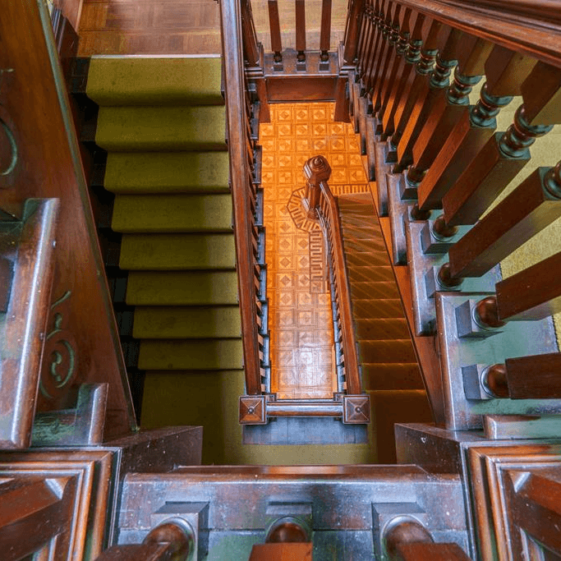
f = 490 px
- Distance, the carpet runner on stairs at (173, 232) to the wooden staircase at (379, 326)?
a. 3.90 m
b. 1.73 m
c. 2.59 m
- b.
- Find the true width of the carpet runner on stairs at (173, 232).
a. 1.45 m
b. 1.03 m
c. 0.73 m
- c.
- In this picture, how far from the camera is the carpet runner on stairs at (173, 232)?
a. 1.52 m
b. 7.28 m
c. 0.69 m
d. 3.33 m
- d.
